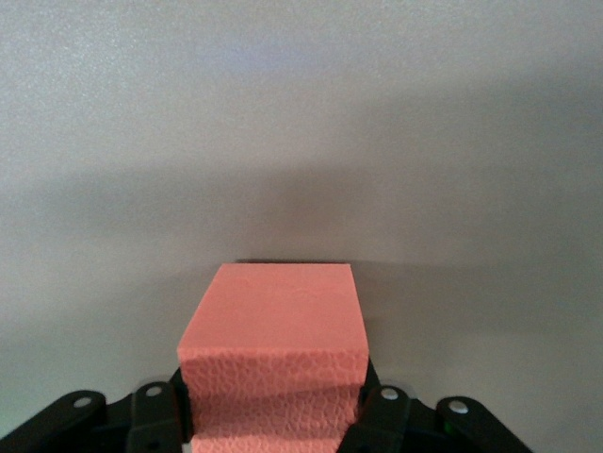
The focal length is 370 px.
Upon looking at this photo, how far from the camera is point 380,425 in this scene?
0.308 ft

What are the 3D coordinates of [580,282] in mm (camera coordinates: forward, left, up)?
(171, -131, -25)

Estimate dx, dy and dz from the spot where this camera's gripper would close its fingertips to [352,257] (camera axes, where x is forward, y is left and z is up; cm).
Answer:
(0.2, -3.2, 5.0)

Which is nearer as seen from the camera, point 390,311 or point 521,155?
point 521,155

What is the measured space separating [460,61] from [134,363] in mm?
215

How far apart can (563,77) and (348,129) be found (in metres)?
0.084

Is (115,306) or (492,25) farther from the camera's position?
(115,306)

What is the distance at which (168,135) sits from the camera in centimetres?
15.1

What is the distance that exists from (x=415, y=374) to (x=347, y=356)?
101 mm

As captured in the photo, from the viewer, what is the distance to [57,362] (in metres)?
0.202

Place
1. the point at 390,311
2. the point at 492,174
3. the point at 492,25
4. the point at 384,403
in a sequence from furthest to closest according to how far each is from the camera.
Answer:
the point at 390,311, the point at 492,174, the point at 492,25, the point at 384,403

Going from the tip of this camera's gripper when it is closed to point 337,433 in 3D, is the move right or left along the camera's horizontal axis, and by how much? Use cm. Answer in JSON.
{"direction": "right", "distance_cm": 2.1}

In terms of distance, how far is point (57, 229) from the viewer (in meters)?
0.171

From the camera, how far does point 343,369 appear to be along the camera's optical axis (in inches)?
4.39

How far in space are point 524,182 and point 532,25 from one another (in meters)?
0.059

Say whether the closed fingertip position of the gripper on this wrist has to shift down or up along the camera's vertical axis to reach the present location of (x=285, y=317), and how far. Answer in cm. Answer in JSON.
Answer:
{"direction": "up", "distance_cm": 3.3}

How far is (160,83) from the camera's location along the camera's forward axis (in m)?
0.144

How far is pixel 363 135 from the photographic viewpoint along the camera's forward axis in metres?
0.147

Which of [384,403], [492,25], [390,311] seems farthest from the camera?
[390,311]

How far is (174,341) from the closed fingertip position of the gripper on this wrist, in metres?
0.065

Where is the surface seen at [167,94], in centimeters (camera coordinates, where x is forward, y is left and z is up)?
(14.5, 5.5, 5.4)

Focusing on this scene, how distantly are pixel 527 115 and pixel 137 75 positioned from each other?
15.5cm

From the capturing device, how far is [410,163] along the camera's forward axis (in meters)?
0.151

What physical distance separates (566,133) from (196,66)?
0.490ft

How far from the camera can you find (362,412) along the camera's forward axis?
0.338ft

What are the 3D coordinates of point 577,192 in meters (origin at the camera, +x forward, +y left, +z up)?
(0.154, -0.116, 0.016)

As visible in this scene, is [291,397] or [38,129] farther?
[38,129]
